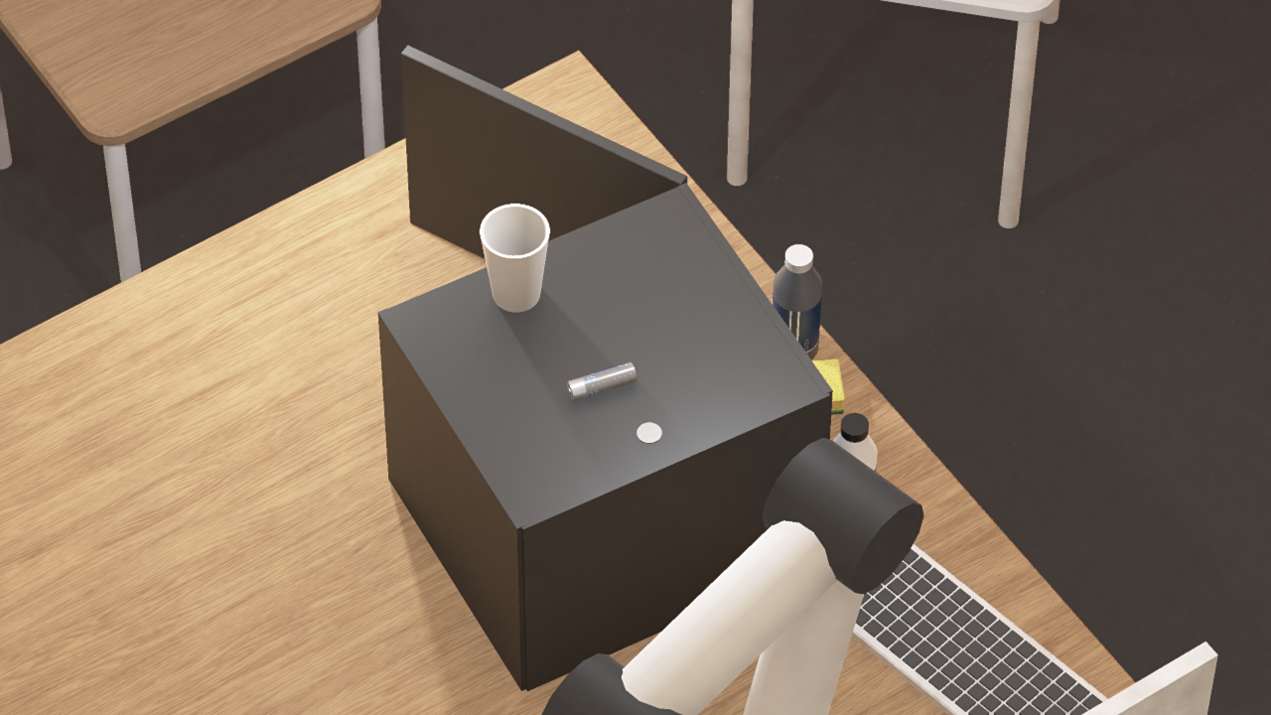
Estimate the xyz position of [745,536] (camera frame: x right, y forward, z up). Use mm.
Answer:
(116, 5074, -190)

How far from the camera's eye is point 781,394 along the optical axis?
4950mm

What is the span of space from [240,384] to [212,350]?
0.059m

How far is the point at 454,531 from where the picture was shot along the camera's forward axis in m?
5.081

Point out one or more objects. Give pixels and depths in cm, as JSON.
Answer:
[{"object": "keyboard", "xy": [963, 647], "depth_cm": 510.4}, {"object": "coin", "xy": [648, 433], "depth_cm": 491.7}]

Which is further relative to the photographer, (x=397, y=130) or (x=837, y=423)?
(x=397, y=130)

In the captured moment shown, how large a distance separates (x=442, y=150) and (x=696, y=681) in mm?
991

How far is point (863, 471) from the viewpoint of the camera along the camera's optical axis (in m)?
4.562

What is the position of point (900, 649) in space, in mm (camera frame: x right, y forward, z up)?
(281, 5099, -311)

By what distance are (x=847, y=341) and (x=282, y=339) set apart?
4.273 feet

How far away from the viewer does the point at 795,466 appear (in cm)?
455.7

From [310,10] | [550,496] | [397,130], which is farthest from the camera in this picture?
[397,130]

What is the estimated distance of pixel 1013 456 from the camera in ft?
20.876

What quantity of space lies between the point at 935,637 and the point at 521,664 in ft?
1.459

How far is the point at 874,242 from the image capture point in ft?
21.589

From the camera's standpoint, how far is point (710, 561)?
16.653 ft

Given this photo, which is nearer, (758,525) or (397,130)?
(758,525)

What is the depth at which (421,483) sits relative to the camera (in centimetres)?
512.6
